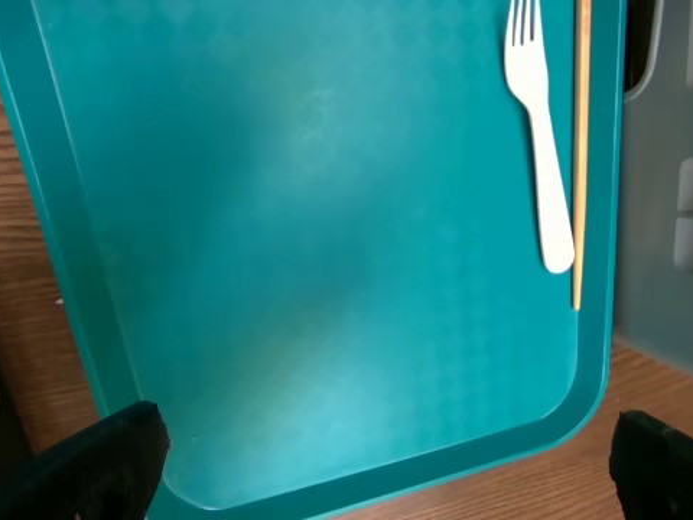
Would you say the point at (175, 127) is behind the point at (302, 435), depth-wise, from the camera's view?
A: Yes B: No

B: No

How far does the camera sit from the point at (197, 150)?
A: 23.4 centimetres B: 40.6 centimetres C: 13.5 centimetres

A: 23.4 centimetres

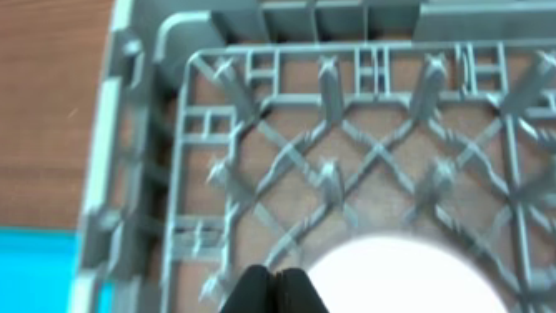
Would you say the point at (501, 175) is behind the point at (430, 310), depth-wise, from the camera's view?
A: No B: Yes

B: Yes

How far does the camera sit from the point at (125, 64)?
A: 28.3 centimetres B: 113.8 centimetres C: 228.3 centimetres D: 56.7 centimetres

A: 28.3 centimetres

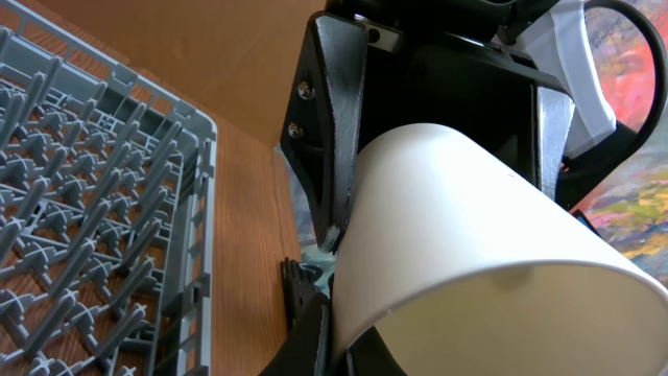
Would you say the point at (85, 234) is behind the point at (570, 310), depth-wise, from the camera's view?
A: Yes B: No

A: Yes

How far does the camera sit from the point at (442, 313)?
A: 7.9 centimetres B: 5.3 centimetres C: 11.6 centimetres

C: 11.6 centimetres

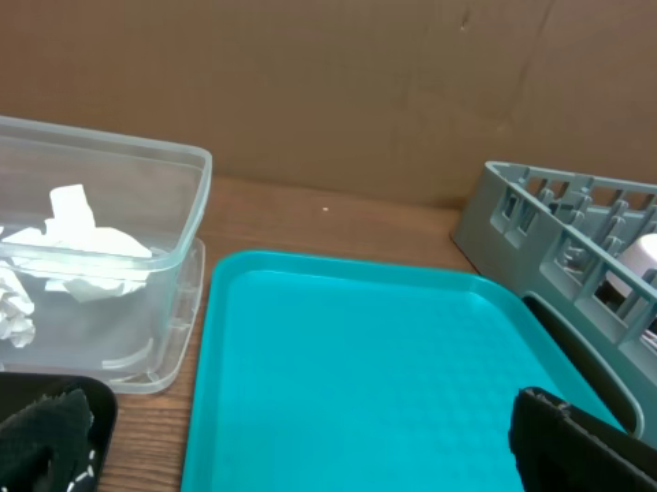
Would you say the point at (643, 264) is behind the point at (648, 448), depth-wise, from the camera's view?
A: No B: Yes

B: Yes

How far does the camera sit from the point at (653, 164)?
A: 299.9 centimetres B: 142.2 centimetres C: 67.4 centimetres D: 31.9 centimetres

C: 67.4 centimetres

